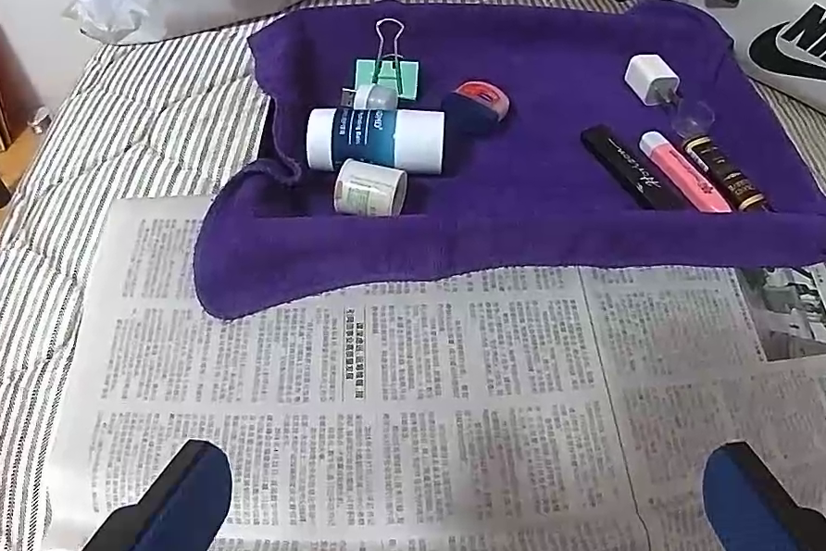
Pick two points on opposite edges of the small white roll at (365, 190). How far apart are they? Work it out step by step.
Physical size ≈ 3.7 cm
Endpoints: (335, 185), (404, 198)
Size in the image = √((404 - 335)² + (198 - 185)²) = 70 px
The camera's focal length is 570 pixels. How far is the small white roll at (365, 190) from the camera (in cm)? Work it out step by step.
Depth = focal length × physical size / size in the image = 570 × 3.7 / 70 = 30.1 cm
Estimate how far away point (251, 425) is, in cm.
23.7
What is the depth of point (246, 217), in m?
0.255
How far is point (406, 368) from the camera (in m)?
0.262
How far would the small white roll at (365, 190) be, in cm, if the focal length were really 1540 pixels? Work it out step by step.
Depth = focal length × physical size / size in the image = 1540 × 3.7 / 70 = 81.4 cm
